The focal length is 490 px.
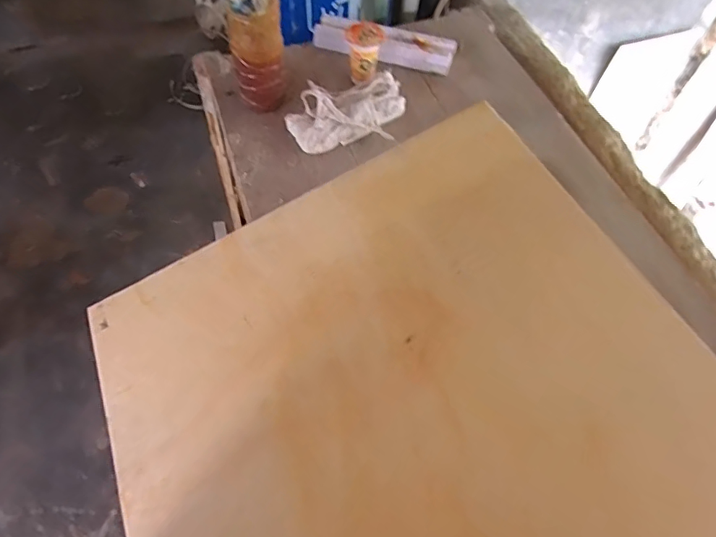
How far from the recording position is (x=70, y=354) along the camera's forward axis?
1.433 meters

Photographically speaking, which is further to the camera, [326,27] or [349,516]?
[326,27]

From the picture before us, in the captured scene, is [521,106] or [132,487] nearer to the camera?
[132,487]

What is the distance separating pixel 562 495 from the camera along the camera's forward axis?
51.2cm

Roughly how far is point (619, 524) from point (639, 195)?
849 millimetres

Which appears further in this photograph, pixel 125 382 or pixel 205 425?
pixel 125 382

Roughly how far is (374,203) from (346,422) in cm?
28.9

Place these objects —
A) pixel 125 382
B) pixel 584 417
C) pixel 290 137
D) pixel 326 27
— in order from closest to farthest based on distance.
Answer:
pixel 584 417, pixel 125 382, pixel 290 137, pixel 326 27

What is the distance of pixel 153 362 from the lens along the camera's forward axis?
66.6 centimetres

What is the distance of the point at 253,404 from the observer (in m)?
0.606

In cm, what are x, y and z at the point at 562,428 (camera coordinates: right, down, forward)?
(22.4, 17.4, 53.6)

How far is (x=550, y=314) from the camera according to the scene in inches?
22.80

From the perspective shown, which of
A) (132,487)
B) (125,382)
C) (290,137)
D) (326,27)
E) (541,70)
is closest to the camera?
(132,487)

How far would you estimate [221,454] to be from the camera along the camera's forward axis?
0.588 metres

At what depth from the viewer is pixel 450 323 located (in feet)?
1.970

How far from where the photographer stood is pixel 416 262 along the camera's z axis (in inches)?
24.84

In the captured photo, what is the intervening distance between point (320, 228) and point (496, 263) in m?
0.240

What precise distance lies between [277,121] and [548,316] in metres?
0.567

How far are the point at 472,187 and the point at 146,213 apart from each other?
1.415m

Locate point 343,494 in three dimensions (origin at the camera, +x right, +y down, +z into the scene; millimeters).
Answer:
(-16, 256, 556)

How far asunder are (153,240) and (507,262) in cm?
136.5

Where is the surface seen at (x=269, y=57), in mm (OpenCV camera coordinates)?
(-144, -341, 795)

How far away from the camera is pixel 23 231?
169.7 centimetres
